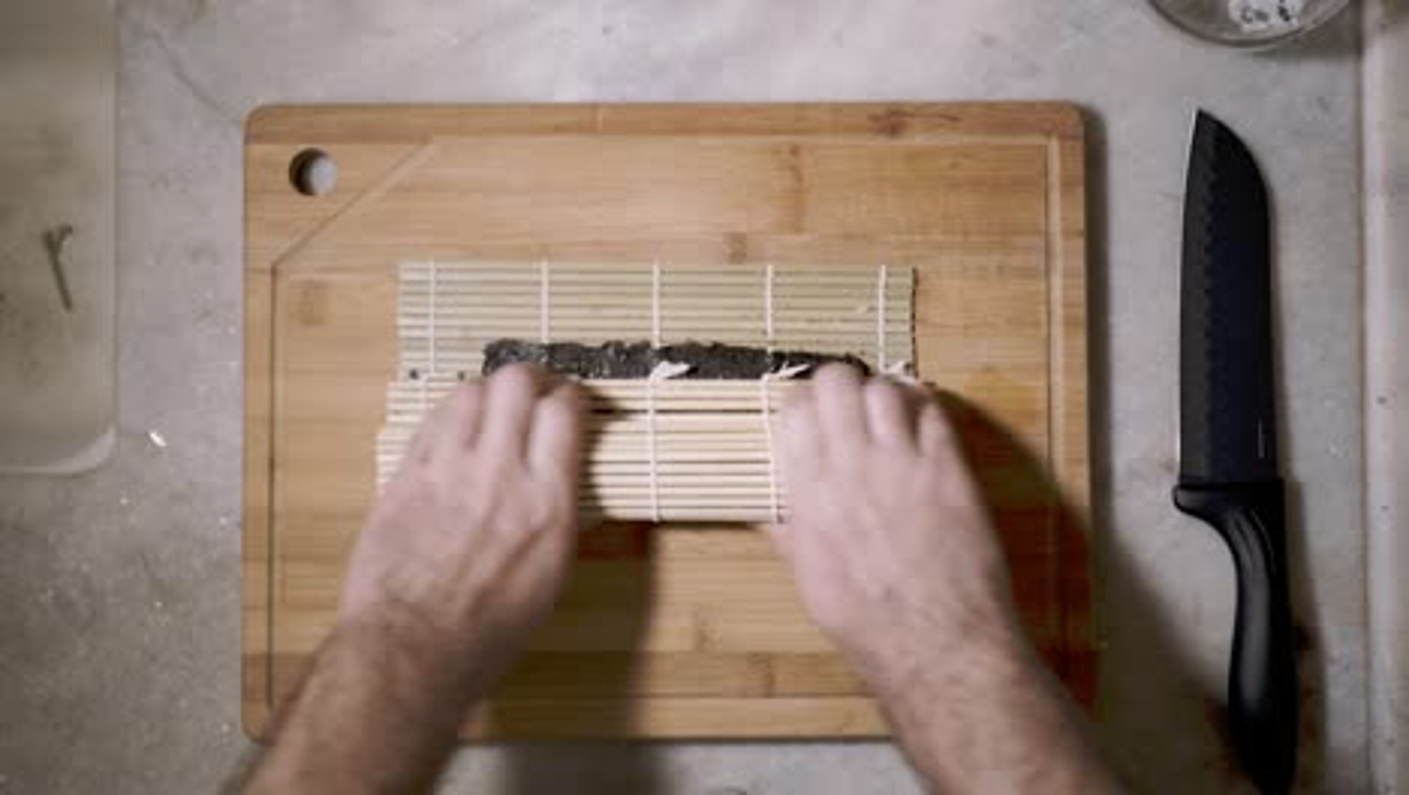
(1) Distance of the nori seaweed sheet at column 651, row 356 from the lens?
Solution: I'd estimate 91.1 centimetres.
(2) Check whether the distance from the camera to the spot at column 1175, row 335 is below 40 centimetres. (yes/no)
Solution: No.
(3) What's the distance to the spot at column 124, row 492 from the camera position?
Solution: About 97.1 centimetres.
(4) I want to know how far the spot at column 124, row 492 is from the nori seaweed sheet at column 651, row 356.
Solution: ~28.7 centimetres
